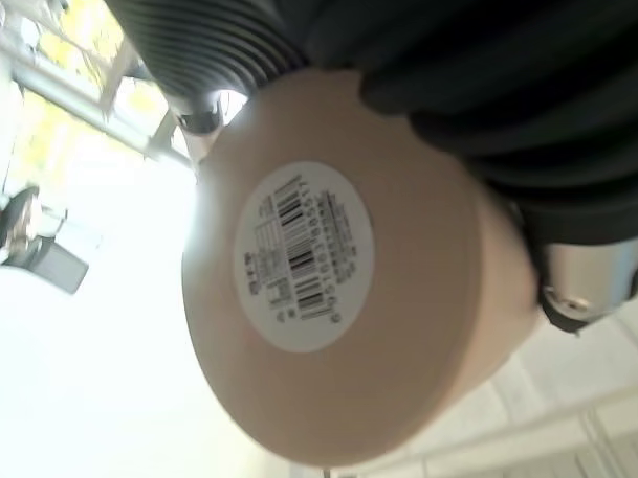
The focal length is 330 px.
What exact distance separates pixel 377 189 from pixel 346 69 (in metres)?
0.027

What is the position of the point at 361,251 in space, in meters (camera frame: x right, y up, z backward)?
(0.009, -0.003, -0.066)

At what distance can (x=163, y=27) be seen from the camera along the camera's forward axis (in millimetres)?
73

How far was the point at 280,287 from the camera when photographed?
7.7 centimetres

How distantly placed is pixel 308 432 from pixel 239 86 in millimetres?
87

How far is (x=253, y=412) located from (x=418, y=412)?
1.74 inches

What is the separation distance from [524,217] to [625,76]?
3.3cm

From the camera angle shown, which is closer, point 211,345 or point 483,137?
point 483,137

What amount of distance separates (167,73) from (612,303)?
0.125 meters

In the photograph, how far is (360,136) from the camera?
0.068 meters

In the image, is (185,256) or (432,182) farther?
(185,256)

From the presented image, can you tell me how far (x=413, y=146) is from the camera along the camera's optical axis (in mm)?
63

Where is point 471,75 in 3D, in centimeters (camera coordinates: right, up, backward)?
(2.2, 2.3, -4.8)

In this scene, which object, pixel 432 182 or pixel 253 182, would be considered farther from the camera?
pixel 253 182

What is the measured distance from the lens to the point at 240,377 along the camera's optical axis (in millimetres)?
85

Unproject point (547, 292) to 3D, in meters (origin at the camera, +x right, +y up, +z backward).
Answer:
(0.059, -0.014, -0.082)

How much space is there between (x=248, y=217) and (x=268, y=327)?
1.12 inches

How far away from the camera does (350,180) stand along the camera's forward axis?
0.226 feet

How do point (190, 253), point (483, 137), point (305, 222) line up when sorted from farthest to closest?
point (190, 253)
point (305, 222)
point (483, 137)

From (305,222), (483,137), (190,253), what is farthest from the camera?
(190,253)

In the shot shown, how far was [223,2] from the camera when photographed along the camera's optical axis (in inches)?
2.58

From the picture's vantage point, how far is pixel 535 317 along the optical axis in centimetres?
9.0

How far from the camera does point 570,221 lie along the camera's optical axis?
0.062 meters
